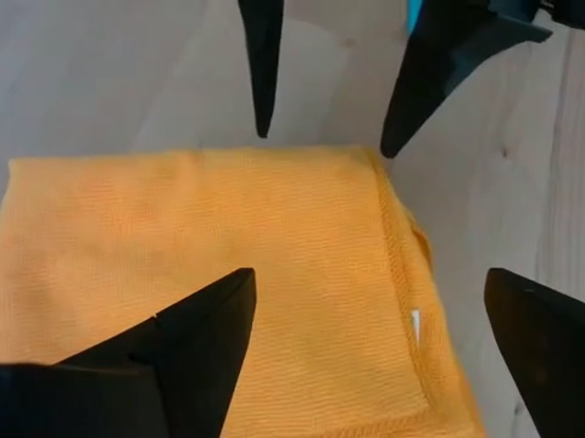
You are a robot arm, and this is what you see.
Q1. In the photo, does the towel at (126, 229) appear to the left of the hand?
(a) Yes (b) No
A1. a

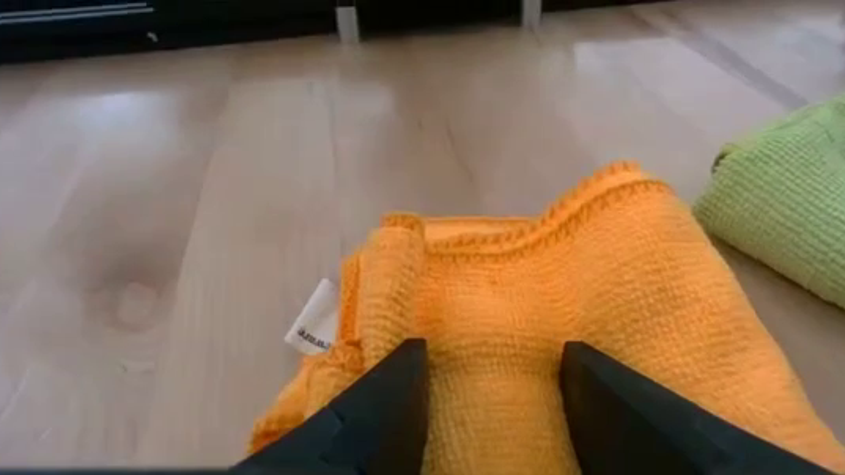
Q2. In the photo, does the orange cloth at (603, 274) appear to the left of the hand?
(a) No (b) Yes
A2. a

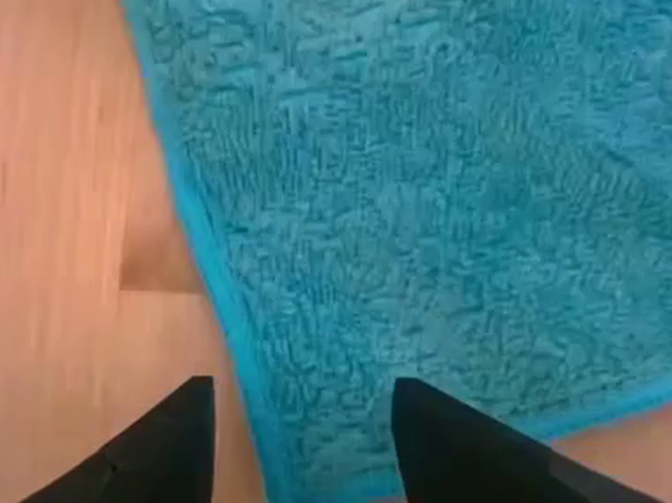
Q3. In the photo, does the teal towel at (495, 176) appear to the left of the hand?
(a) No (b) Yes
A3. a

